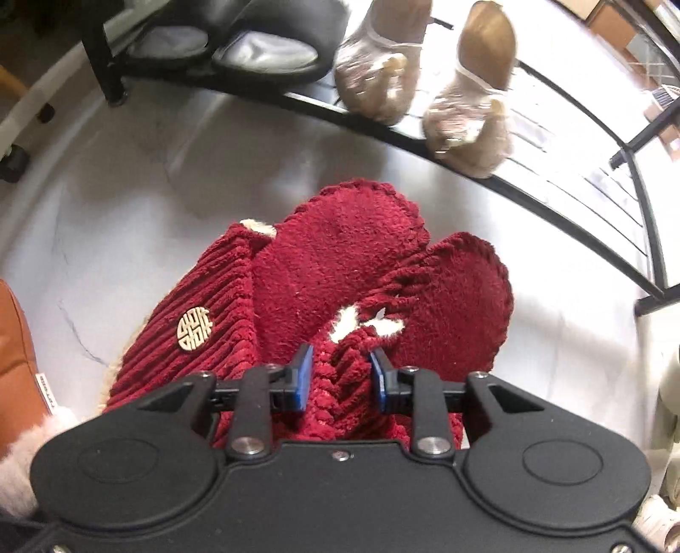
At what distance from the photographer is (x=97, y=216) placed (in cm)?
22.6

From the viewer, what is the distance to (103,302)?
0.21 metres

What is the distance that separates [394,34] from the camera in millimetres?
237

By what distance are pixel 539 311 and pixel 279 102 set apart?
31.8cm

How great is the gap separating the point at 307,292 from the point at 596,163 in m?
0.56

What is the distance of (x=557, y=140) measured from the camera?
1.232ft

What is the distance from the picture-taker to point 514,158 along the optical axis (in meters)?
0.33

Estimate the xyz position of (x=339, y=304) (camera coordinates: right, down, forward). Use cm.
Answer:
(-0.1, 1.0, 14.6)

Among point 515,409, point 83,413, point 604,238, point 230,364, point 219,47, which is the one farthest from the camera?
point 604,238

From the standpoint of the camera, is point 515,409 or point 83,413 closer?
point 515,409

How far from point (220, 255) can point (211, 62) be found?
0.21m

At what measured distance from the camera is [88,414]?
0.18 meters

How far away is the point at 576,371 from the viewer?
10.38 inches

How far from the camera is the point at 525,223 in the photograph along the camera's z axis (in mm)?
305

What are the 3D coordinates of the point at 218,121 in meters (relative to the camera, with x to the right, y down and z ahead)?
(-0.126, -0.164, 0.277)

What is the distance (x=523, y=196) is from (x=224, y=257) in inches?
9.93

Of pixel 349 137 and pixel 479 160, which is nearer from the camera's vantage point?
pixel 479 160

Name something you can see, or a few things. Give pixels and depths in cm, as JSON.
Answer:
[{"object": "black shoe rack", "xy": [552, 215], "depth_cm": 25.0}, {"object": "pale floor", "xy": [149, 179], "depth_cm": 24.6}]
